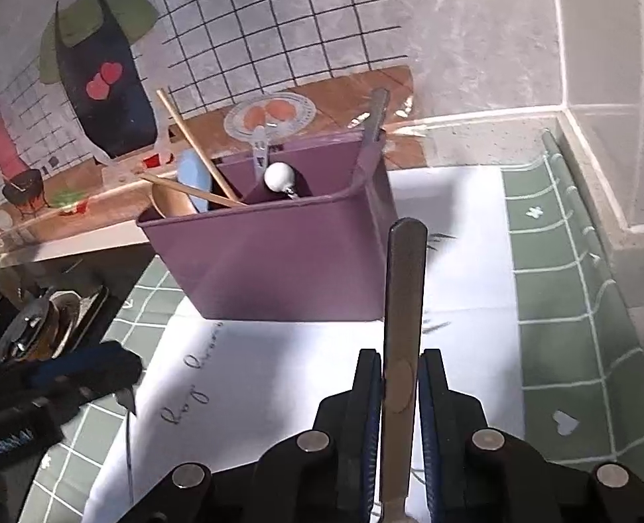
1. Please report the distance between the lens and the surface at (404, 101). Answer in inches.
14.9 in
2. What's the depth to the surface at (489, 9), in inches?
11.5 in
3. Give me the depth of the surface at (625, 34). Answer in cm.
14.2 cm
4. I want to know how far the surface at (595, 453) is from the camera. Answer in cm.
15.8 cm
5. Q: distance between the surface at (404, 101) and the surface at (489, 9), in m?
0.126 m
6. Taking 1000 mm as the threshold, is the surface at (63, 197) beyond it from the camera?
no
